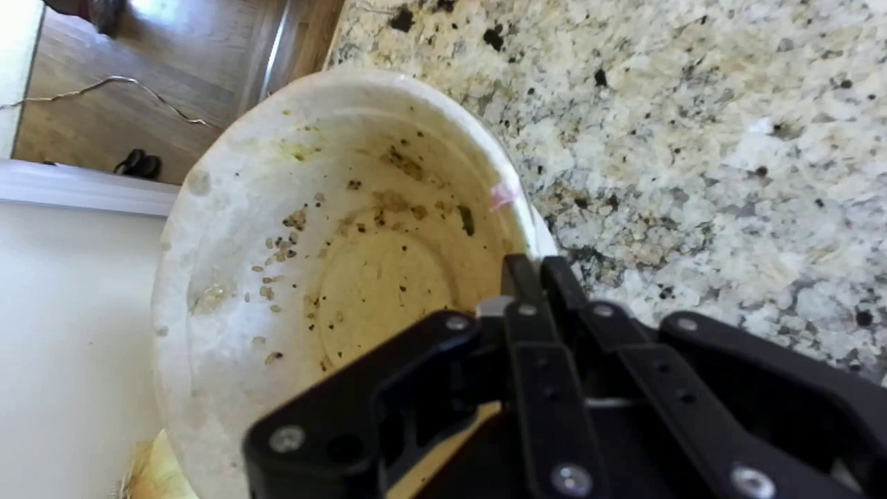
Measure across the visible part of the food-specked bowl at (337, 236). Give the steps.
True span ~ 16.7 cm
Edge pixels: (155, 378), (476, 120)
Apparent span = sqrt((476 - 155)**2 + (378 - 120)**2) = 412 px
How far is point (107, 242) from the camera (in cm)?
129.9
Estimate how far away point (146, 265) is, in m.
1.264
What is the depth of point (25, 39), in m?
3.037
